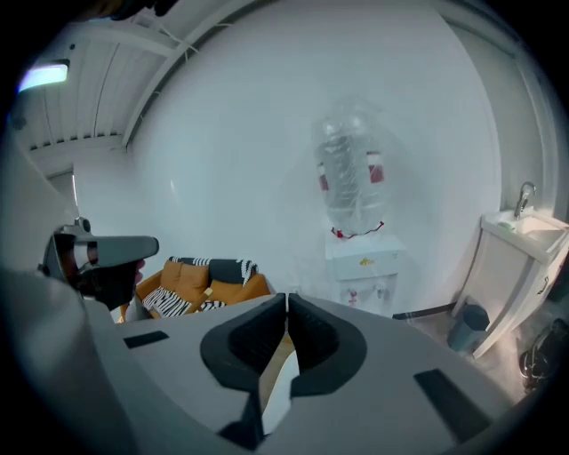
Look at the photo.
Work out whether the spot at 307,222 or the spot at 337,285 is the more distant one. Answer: the spot at 307,222
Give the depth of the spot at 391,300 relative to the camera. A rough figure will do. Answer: 45cm
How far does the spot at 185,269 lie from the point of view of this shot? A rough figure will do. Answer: 124cm
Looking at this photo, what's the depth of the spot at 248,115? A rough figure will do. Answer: 65cm
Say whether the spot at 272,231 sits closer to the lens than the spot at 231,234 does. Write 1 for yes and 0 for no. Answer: 1
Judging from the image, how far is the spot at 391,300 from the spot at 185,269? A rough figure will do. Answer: 176cm
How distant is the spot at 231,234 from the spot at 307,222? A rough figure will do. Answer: 61cm
